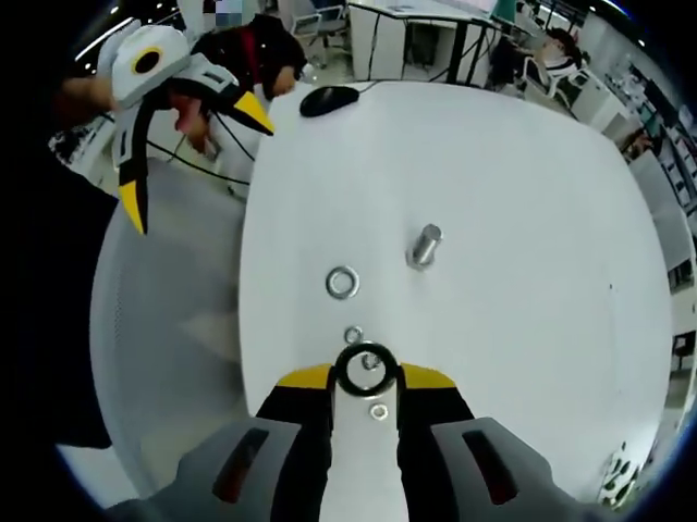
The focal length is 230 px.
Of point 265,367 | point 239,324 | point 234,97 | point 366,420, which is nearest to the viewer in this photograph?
point 234,97

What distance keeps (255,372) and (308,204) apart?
21.0 cm

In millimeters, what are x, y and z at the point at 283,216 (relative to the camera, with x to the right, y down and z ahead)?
(-91, -62, 276)

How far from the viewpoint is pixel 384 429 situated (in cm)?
19.8

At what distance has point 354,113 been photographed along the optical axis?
329 mm

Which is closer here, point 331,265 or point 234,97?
point 234,97

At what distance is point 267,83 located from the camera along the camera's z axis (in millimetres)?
643

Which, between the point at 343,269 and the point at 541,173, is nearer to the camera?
the point at 343,269

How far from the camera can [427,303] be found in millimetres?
235

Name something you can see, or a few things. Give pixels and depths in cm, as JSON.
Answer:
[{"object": "dark washer", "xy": [365, 369], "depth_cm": 21.9}]

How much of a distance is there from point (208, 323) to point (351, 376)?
0.587 ft

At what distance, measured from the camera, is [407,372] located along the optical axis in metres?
0.096

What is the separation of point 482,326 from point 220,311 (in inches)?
12.20

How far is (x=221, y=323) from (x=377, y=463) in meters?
0.248

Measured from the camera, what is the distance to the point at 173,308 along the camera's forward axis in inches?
7.53

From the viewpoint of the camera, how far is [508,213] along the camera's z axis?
0.261 meters

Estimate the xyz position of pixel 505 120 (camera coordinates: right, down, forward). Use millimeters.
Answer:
(297, -292, 321)

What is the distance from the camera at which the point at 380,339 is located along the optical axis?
22.7 centimetres
